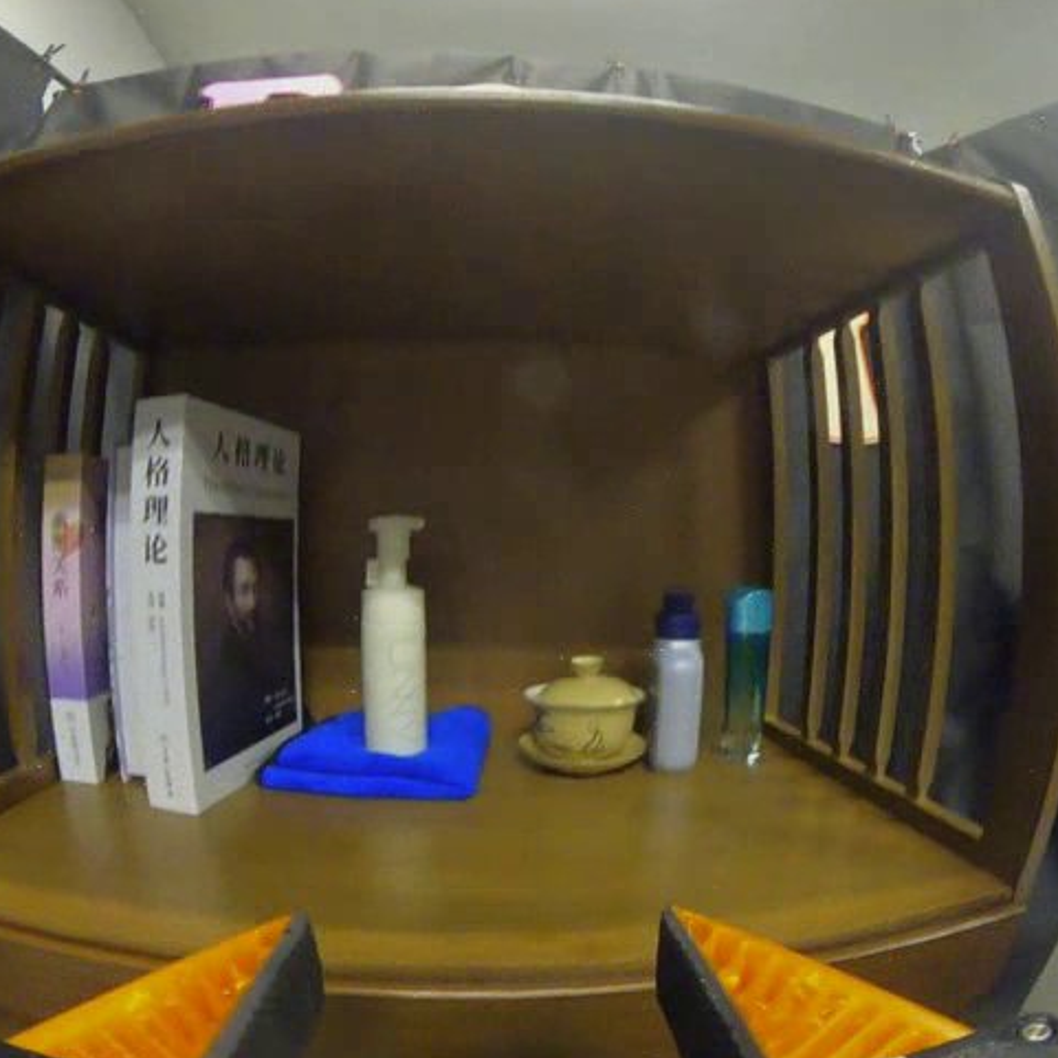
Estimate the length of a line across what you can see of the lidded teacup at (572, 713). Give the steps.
Actual span ≈ 7.0 cm
Edge pixels: (530, 712), (637, 717)
Span in the image = √((637 - 530)² + (717 - 712)²) = 107 px
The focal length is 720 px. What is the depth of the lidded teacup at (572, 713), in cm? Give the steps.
Depth = focal length · actual span / span in the image = 720 · 7.0 / 107 = 47.1 cm
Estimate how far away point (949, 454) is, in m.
0.323
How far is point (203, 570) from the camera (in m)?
0.381
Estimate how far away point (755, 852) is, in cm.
33.2
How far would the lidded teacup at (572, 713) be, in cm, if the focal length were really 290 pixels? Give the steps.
Depth = focal length · actual span / span in the image = 290 · 7.0 / 107 = 19.0 cm
